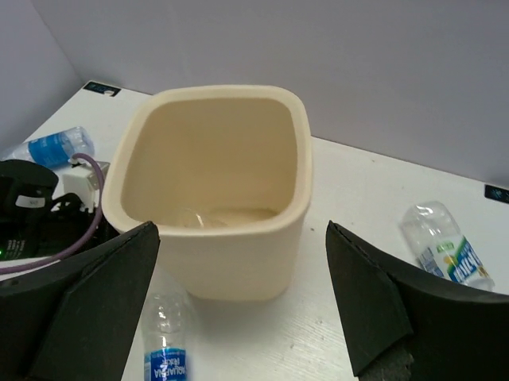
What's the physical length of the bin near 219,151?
About 0.306 metres.
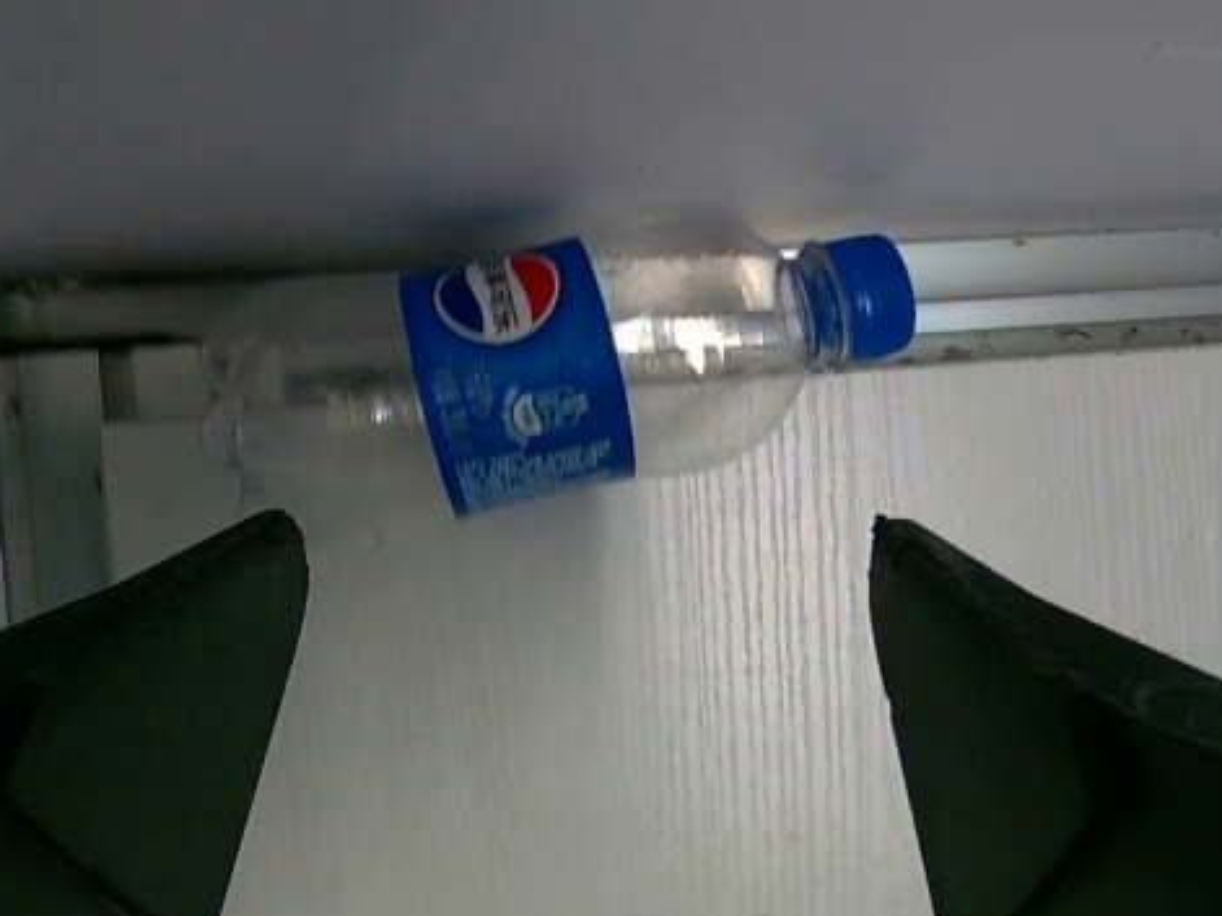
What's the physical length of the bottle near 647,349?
About 0.170 metres.
